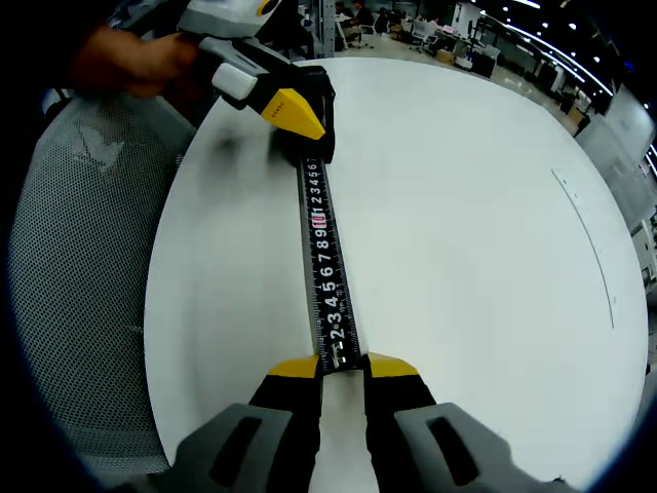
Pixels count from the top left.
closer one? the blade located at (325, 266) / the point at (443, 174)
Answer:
the blade located at (325, 266)
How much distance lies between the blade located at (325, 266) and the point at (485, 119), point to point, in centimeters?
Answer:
38.5 centimetres
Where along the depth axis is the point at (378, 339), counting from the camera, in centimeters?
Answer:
13.2 centimetres
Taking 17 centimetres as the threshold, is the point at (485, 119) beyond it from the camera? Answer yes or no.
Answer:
yes
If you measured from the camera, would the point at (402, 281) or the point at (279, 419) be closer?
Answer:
the point at (279, 419)
